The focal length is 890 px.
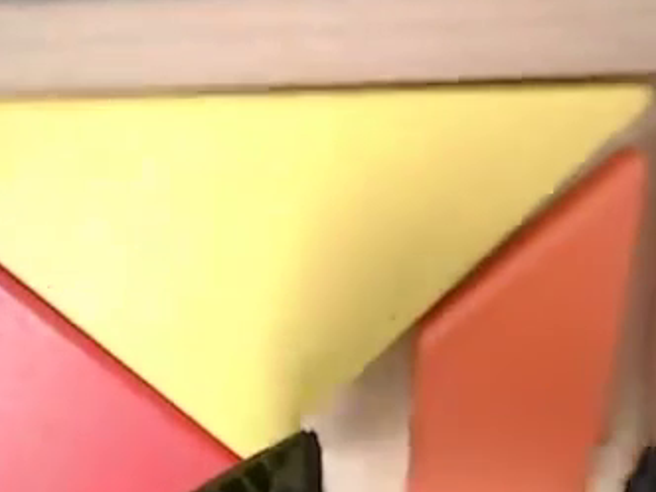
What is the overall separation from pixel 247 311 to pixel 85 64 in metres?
0.04

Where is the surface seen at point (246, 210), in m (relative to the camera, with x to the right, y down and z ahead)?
(-0.011, -0.005, 0.118)

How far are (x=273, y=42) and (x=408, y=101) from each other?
0.70 inches

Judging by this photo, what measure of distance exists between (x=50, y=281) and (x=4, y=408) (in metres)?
0.02

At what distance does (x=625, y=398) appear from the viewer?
0.422 feet

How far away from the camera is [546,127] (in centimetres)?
11.3

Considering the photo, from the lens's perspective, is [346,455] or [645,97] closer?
[645,97]

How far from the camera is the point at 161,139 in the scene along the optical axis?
116mm

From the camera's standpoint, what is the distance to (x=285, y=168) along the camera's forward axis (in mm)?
116

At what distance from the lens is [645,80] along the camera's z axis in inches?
4.42

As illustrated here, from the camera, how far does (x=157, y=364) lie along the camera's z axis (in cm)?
12.4

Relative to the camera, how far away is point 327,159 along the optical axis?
0.12 meters

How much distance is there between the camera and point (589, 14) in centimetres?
10.8

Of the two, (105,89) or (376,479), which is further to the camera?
(376,479)

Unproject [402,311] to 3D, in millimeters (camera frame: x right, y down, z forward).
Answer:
(10, 9, 121)

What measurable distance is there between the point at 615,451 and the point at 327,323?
0.159ft

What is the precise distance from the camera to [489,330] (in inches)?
4.64

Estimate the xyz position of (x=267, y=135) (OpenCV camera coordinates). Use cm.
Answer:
(-0.8, -1.4, 11.5)

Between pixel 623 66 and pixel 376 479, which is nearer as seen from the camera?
pixel 623 66

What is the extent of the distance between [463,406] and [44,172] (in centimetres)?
6.3
